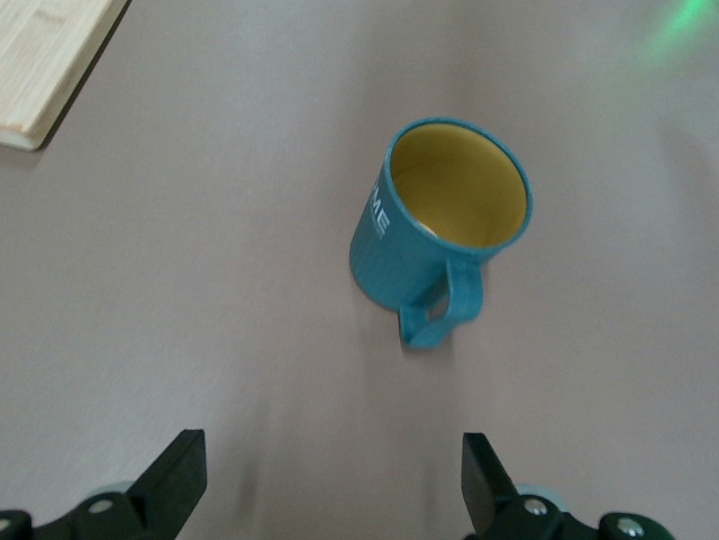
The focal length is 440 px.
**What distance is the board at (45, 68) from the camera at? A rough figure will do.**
Roughly 270 millimeters.

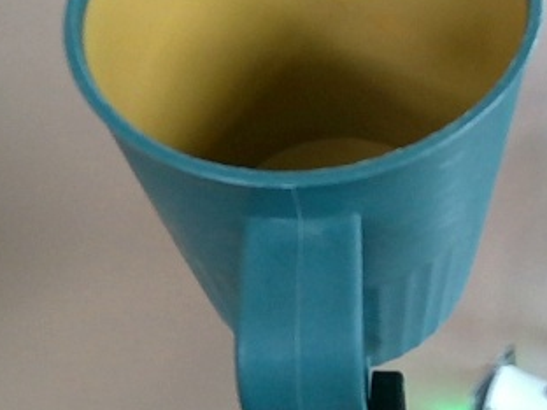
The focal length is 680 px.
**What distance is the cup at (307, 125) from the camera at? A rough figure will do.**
Roughly 184 millimeters.

